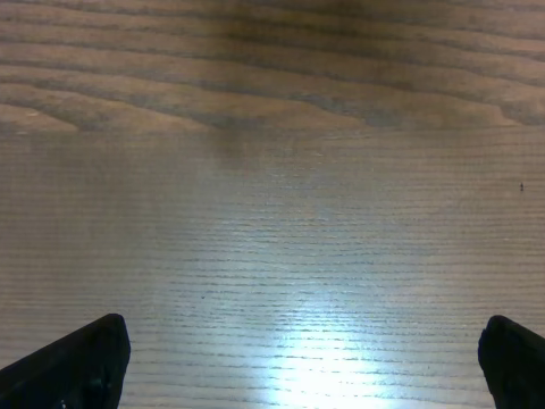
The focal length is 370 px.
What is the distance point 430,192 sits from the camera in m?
0.207

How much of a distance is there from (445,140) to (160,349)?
21.0cm

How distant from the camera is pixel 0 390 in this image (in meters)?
0.063

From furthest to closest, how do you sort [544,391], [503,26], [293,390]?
[293,390] → [503,26] → [544,391]

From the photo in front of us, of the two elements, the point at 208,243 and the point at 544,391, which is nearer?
the point at 544,391

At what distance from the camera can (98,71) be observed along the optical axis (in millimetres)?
210

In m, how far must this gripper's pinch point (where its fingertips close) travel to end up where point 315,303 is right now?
0.129

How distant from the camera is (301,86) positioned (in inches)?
8.01

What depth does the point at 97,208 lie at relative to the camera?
0.221 meters

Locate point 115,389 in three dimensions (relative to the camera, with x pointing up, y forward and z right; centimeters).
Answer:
(-4.5, 9.3, -3.8)

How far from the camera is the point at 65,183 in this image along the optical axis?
0.220m

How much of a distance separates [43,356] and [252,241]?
0.148 m

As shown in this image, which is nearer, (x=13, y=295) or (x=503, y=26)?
(x=503, y=26)

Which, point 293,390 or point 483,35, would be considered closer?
point 483,35

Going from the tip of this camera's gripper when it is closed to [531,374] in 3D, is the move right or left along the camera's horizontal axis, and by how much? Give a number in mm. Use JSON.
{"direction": "right", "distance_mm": 45}

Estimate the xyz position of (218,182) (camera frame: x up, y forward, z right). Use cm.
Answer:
(1.3, 21.4, -3.0)

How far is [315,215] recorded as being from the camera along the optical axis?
0.213 metres

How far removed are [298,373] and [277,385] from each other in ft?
0.050

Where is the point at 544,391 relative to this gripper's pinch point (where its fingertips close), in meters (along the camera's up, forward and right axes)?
(-0.003, -0.028, 0.045)

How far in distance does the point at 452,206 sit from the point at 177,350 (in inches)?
7.33

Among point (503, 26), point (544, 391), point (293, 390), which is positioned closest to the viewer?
point (544, 391)

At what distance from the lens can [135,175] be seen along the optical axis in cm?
21.7

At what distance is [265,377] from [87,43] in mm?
217

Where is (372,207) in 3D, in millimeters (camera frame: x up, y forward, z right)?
(-2, 210, 58)

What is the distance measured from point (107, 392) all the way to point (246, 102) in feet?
0.513

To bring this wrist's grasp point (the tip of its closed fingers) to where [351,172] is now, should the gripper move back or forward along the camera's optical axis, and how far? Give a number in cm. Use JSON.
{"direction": "forward", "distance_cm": 11.3}

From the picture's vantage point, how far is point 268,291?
0.221 meters
